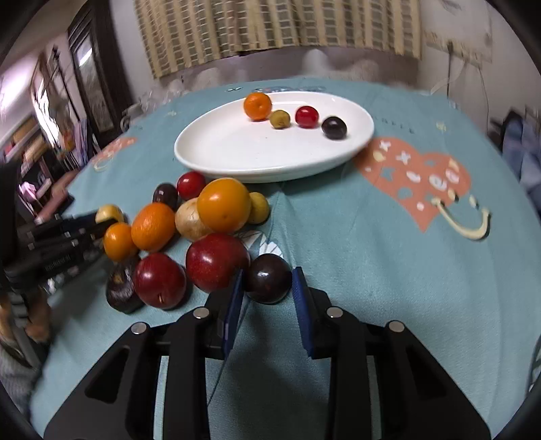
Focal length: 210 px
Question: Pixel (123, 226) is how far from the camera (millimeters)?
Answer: That's 160 millimeters.

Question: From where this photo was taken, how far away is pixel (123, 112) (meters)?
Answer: 0.772 meters.

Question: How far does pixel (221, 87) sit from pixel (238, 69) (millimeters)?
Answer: My estimate is 508 millimeters.

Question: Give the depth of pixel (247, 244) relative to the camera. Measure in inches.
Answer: 6.2 inches from the camera.

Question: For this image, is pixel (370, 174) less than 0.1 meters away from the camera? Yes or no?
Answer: no

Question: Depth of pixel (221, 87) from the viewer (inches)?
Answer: The camera is 22.1 inches from pixel (221, 87).

